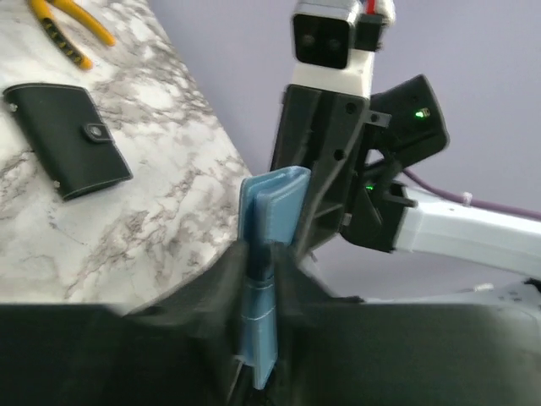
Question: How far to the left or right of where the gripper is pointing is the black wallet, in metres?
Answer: From here, 0.180 m left.

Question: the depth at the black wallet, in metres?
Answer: About 0.302 m from the camera.

